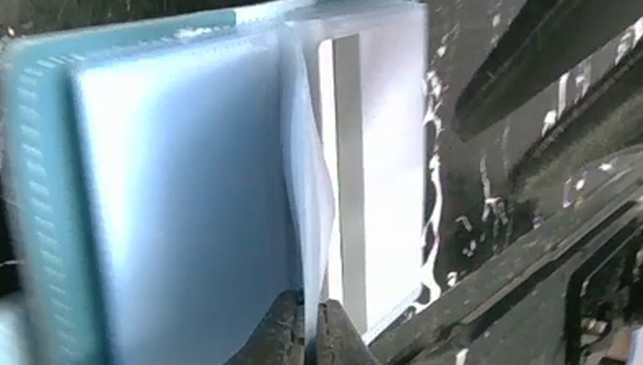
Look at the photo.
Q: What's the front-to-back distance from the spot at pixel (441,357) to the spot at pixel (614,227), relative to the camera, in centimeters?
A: 15.9 centimetres
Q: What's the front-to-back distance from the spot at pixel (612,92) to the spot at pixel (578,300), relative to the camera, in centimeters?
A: 26.3 centimetres
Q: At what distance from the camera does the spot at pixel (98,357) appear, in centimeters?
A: 11.7 centimetres
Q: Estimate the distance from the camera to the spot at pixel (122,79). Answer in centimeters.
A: 11.0 centimetres
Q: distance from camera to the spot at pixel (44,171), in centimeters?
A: 10.5 centimetres
